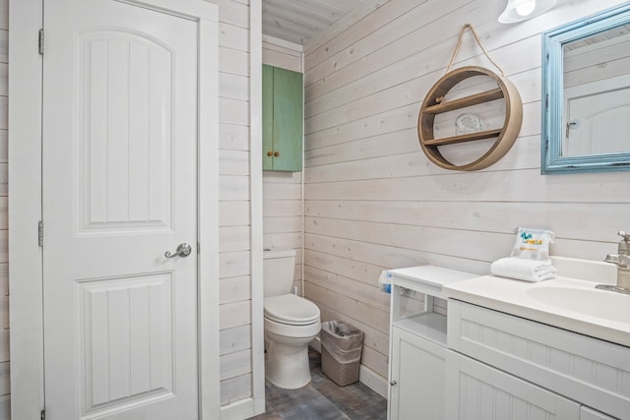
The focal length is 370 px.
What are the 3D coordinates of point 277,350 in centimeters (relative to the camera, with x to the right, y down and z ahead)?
(-25, 92, 239)

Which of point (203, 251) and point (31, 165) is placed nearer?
point (31, 165)

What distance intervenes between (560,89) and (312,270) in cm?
206

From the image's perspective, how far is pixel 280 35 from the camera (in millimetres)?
2846

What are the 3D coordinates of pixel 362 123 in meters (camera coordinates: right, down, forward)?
(0.31, -0.57, 2.41)

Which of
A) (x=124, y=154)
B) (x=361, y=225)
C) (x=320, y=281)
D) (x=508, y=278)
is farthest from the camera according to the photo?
(x=320, y=281)

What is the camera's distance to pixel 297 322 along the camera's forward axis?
220 centimetres

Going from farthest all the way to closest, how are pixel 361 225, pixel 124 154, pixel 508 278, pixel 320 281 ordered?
pixel 320 281 > pixel 361 225 > pixel 124 154 > pixel 508 278

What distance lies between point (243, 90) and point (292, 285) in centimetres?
157

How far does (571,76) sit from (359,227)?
1.40m

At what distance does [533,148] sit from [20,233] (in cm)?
213

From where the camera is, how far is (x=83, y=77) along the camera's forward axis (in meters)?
1.61

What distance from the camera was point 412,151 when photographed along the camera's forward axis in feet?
6.75

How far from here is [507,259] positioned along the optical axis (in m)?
1.45

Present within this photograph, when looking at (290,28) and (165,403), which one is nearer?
(165,403)

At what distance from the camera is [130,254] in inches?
67.3

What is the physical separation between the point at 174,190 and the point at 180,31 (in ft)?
2.55

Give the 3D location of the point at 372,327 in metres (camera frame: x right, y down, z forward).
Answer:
(0.37, 0.75, 2.34)

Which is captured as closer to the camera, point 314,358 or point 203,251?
point 203,251

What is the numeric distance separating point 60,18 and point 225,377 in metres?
1.86

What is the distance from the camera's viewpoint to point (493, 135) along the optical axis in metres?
1.60

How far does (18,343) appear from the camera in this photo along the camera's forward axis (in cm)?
151

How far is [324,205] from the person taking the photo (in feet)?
9.21
